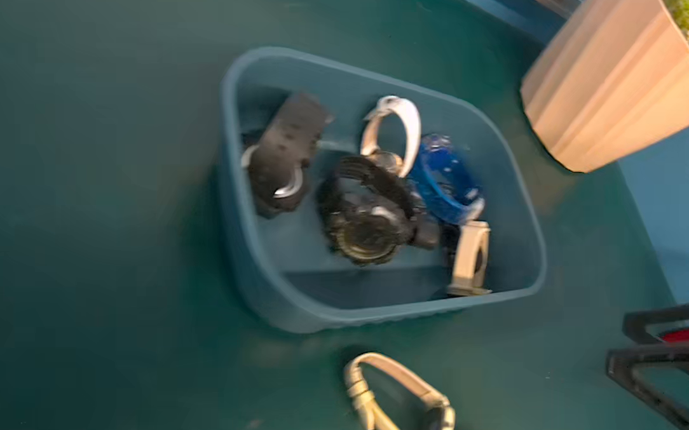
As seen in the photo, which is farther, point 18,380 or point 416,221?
point 416,221

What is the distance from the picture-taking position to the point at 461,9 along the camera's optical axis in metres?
0.535

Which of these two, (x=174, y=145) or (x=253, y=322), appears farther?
(x=174, y=145)

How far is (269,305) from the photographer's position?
0.232m

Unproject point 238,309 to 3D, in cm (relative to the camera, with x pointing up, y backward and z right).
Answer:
(-5.2, -25.8, -5.8)

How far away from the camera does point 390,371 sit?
276 millimetres

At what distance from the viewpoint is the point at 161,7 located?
31.9 centimetres

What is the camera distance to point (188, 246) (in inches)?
10.22

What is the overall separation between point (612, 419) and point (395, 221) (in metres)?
0.307

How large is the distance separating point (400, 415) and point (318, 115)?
0.186 metres

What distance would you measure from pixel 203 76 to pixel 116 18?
2.18 inches

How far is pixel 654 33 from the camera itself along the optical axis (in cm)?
38.1

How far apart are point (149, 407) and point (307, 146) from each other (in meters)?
0.146

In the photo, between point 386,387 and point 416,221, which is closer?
point 386,387

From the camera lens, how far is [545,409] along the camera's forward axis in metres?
0.335

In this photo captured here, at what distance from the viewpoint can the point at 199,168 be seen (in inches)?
11.12

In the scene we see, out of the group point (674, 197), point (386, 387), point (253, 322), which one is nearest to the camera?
point (253, 322)

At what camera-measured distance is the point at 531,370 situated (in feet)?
1.130

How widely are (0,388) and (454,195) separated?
0.971 feet

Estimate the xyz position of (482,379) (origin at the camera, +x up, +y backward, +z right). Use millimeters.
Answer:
(-122, -316, 110)

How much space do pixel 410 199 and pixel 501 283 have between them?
10.1cm

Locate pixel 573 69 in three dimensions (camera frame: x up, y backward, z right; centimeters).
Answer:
(15.6, -45.8, 26.3)

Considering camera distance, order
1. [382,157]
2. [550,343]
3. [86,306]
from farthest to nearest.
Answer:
[550,343] > [382,157] > [86,306]
